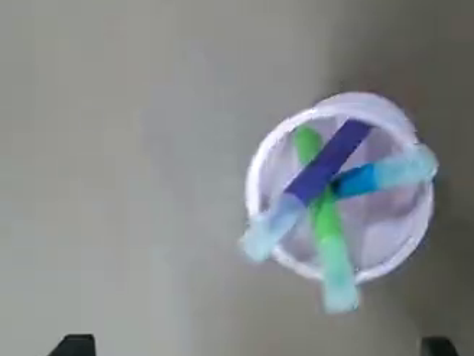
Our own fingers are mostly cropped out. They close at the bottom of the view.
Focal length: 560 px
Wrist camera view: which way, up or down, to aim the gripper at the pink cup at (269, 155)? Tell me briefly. Up, in the camera frame.
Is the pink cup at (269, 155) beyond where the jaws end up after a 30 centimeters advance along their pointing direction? no
